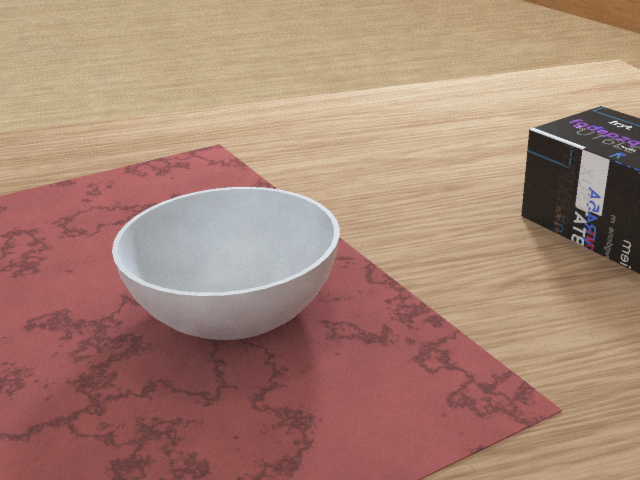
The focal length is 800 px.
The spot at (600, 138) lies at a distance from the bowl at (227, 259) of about 25.8cm.
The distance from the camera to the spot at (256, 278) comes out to 50.8cm.
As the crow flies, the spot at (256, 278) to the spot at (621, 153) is 24.4cm.
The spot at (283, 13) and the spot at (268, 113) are 324.5cm apart.
